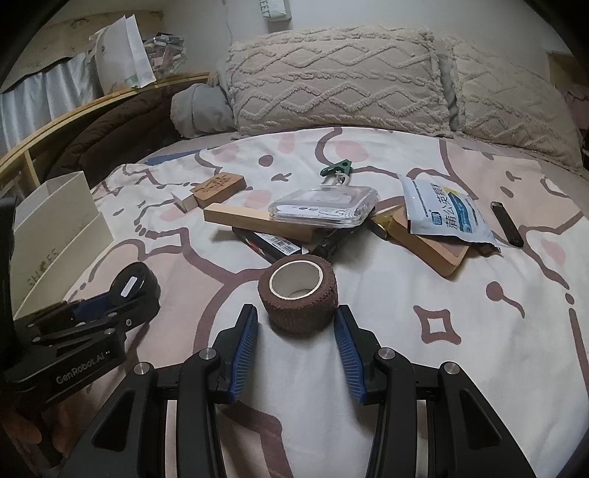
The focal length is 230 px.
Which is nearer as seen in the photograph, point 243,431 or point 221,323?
point 243,431

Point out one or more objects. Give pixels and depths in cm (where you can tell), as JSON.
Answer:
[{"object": "brown tape roll", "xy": [300, 294]}, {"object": "clear case", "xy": [324, 206]}, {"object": "printed pouch", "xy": [449, 217], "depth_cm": 14.1}, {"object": "brown blanket", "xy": [122, 125], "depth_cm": 49.2}, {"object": "lighter", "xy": [506, 224]}]

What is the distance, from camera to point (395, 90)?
18.06 inches

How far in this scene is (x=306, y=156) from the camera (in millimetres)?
301

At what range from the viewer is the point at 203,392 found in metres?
0.056

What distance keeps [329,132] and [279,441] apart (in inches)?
14.11

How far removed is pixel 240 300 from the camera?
0.459ft

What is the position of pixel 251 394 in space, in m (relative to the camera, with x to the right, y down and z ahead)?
(-0.022, 0.068, 0.093)

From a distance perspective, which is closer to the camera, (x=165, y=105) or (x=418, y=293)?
(x=418, y=293)

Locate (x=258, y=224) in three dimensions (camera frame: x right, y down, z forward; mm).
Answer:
(-30, -23, 177)

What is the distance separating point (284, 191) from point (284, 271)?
15.3cm

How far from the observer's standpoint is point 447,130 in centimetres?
47.4

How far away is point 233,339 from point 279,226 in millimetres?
105

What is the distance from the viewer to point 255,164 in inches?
12.71

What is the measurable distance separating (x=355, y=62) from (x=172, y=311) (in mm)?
691

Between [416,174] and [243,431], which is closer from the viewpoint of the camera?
[243,431]

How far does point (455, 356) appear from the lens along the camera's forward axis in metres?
0.086

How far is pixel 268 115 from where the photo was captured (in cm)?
56.5
